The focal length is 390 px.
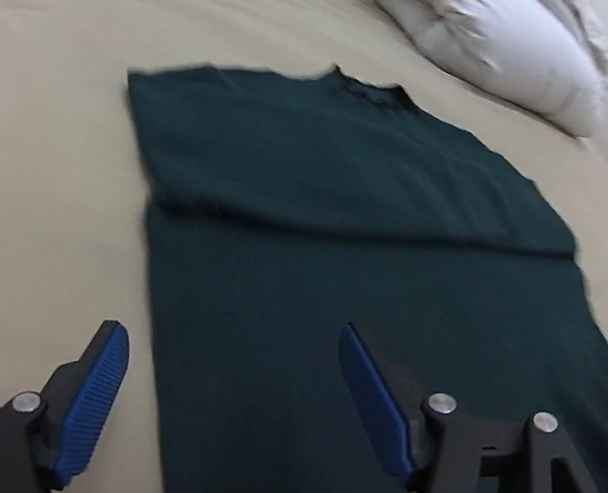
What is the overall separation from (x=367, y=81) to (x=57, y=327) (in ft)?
1.388

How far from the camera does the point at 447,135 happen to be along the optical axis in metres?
0.425

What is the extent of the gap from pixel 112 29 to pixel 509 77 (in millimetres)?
669

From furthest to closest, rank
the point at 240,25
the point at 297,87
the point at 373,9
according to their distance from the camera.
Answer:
1. the point at 373,9
2. the point at 240,25
3. the point at 297,87

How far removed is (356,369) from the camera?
0.354 feet

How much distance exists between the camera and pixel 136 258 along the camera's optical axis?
18.0 centimetres

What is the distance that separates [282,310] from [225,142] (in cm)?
12.1

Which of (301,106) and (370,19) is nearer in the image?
(301,106)

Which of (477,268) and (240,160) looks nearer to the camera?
(240,160)

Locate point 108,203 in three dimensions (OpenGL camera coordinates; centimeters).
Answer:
(-10.6, 2.3, -19.1)

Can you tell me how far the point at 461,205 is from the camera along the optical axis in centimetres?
33.0

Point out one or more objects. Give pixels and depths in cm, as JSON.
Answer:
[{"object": "dark green sweater", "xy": [357, 266], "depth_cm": 23.4}]

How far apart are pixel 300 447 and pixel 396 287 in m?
0.119

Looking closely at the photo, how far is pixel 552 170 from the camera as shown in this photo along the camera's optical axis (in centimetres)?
57.6

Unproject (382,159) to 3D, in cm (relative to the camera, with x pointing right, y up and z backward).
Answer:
(6.6, 7.0, -30.8)

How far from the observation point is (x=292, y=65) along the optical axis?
1.262 ft

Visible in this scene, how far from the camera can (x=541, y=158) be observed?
0.582m

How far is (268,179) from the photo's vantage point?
240 millimetres
